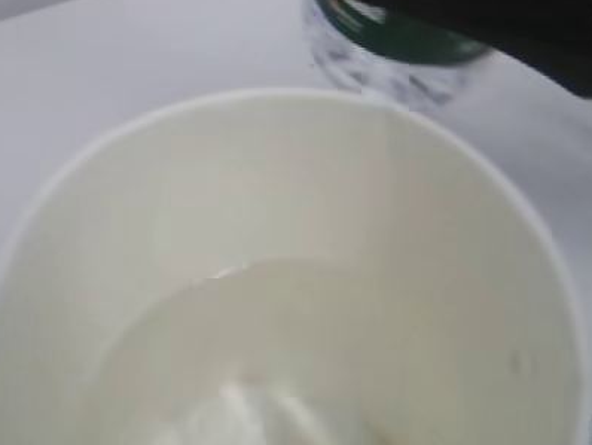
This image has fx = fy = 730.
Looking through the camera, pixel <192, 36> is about 0.387 m away.
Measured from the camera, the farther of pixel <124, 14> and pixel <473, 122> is pixel <124, 14>.
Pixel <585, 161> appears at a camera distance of 0.312 m.
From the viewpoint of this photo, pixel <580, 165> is 0.309 m away.
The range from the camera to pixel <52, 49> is 0.376 m.
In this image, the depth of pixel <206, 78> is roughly 0.358 m.
